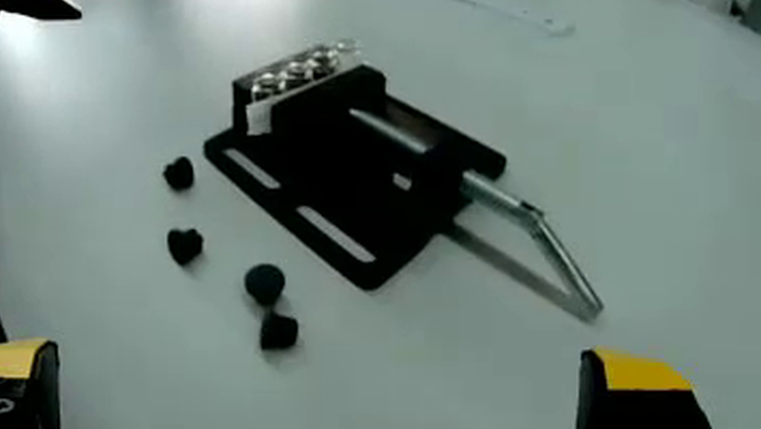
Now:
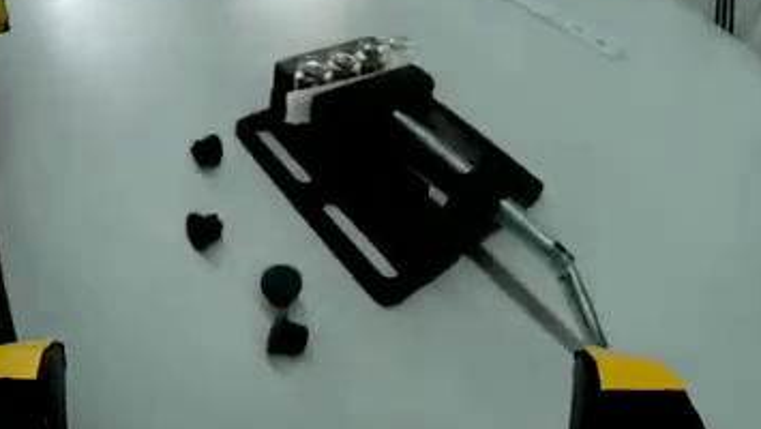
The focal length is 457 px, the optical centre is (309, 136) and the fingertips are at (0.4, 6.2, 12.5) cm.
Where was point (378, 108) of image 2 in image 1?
[335, 109]
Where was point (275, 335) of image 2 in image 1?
[266, 331]
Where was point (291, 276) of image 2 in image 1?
[273, 274]
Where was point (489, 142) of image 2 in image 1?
[447, 126]
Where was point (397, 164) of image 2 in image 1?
[360, 157]
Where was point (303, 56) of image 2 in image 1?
[258, 72]
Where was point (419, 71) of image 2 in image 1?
[370, 70]
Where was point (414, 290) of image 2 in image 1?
[394, 272]
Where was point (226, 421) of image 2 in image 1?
[227, 419]
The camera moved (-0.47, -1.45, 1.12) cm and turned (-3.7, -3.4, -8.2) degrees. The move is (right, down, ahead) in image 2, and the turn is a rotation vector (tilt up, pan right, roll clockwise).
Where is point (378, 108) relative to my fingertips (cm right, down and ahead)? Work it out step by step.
In image 1: (335, 109)
Lens distortion: small
With the camera's turn undone = (335, 109) rotated by (3.7, 3.4, 8.2) degrees = (368, 85)
Parallax in y = 85 − 108 = -23 px
Pixels from centre = 85 − 136 = -51 px
Depth = (focal length × move down − pixels from centre × move ahead) / parallax = (457 × (-1.45) − (-51) × 1.12) / (-23) = (-662.65 − (-57.12)) / (-23) = -605.53 / (-23) = 26.3 cm
Right of the camera = (x − centre x) × depth / focal length = (378 − 309) × 26.3 / 457 = 4.0 cm
Down from the camera = (y − centre y) × depth / focal length = (108 − 136) × 26.3 / 457 = -1.6 cm
From the fingertips = (right, down, depth) − fingertips = (4.0, -1.6, 26.3) − (0.4, 6.2, 12.5) = (3.6, -7.8, 13.8) cm
Between the fingers? no
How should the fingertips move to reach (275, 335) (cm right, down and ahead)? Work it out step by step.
In image 1: (266, 331)
Lens distortion: small
With the camera's turn undone = (266, 331) rotated by (3.7, 3.4, 8.2) degrees = (269, 290)
Parallax in y = 290 − 335 = -45 px
Pixels from centre = 290 − 136 = 154 px
Depth = (focal length × move down − pixels from centre × move ahead) / parallax = (457 × (-1.45) − 154 × 1.12) / (-45) = (-662.65 − 172.48) / (-45) = -835.13 / (-45) = 18.6 cm
Right of the camera ≈ -1.5 cm
Down from the camera ≈ 8.7 cm
From the fingertips = (right, down, depth) − fingertips = (-1.5, 8.7, 18.6) − (0.4, 6.2, 12.5) = (-1.9, 2.5, 6.1) cm
Between the fingers? no
